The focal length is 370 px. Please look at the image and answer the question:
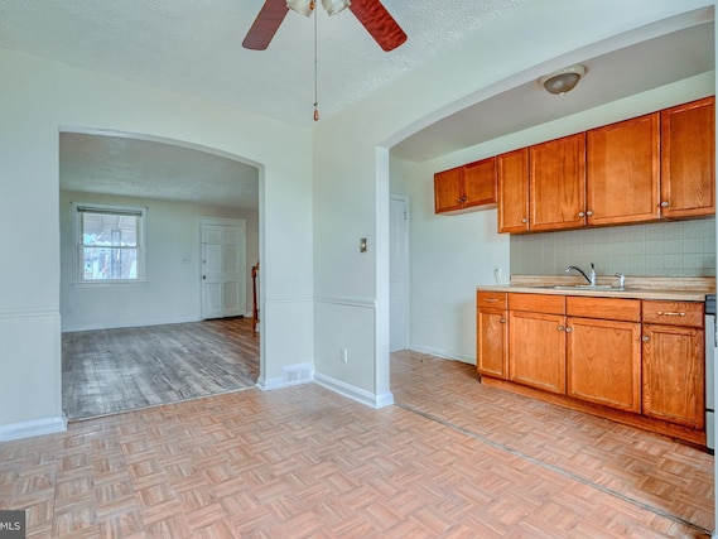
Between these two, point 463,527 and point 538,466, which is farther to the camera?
point 538,466

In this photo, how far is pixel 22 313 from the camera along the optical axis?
2289 millimetres

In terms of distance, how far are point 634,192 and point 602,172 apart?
10.4 inches

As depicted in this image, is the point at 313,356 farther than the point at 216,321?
No

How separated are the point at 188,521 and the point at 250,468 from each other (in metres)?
0.46

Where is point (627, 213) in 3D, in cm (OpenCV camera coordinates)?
(194, -40, 278)

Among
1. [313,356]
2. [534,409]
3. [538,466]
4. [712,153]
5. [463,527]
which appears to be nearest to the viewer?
[463,527]

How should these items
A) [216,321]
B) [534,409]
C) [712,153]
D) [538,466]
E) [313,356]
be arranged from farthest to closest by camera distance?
[216,321]
[313,356]
[534,409]
[712,153]
[538,466]

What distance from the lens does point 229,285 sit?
25.6 feet

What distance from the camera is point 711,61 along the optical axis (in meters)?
2.46

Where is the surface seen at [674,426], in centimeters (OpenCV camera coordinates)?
(195, 97, 239)

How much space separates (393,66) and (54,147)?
237cm

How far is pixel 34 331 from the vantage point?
233 cm

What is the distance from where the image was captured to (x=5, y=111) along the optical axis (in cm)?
226

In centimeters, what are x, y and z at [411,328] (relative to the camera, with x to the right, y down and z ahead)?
(68, 77, 484)

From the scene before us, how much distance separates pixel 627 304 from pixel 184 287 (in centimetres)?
707

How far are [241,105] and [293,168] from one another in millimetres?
705

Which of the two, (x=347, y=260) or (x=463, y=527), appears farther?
(x=347, y=260)

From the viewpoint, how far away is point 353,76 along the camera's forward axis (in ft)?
8.83

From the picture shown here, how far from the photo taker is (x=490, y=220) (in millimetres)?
3984

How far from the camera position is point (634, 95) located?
2.94 meters

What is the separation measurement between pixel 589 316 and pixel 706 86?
1745mm

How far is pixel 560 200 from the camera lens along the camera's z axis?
123 inches
